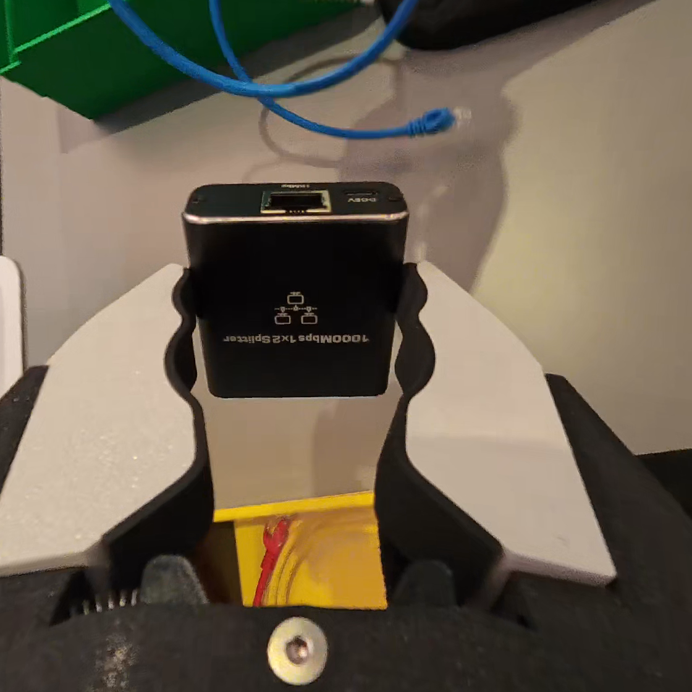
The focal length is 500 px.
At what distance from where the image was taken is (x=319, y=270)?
4.65 inches

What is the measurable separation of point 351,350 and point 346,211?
0.126ft

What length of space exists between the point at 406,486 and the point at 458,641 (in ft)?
0.07

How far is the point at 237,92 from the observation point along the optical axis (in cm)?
25.3

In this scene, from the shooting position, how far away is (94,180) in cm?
41.6

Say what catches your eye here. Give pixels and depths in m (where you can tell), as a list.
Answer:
- yellow tray (308,543): 0.339 m
- pale grey table (610,286): 0.312 m
- green plastic divided bin (132,40)

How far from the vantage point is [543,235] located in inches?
12.73

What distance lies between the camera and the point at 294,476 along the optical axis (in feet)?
1.15

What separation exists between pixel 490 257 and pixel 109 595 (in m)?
0.31

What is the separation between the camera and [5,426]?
0.07 m

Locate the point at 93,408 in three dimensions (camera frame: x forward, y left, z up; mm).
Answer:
(79, 42, -10)

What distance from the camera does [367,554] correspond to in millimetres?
331

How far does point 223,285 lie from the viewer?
11.8 cm

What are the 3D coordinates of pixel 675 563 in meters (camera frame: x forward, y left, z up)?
(0.068, -0.040, -0.026)
